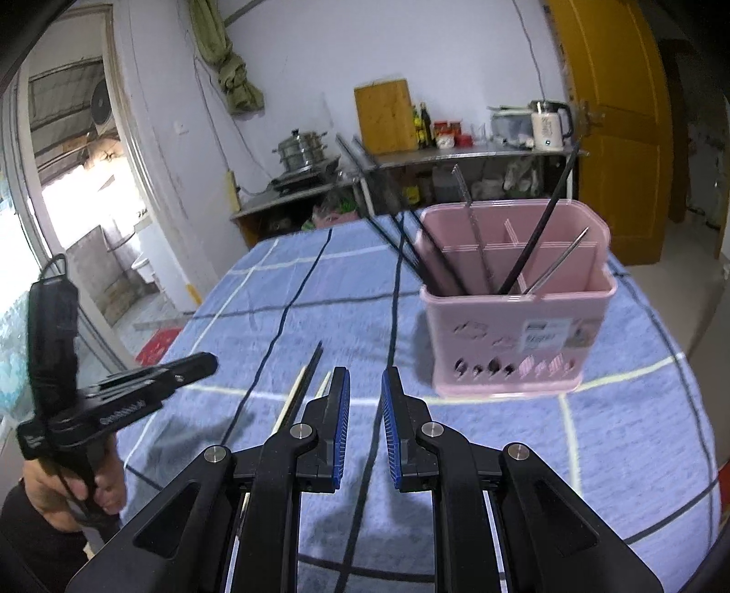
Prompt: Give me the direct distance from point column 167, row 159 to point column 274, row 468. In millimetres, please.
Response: As the crow flies, point column 167, row 159 to point column 274, row 468 is 1431 mm.

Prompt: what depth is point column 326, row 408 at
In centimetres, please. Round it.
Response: The camera is separated from point column 326, row 408 by 9 cm.

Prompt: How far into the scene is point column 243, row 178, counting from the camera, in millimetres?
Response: Seen from the camera, point column 243, row 178 lies at a depth of 1426 mm.

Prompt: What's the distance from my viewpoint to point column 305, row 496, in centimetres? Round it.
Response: Relative to the camera, point column 305, row 496 sits at a depth of 19 cm.

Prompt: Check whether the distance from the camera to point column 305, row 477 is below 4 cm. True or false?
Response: False.

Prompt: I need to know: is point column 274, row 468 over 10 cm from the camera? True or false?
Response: False.

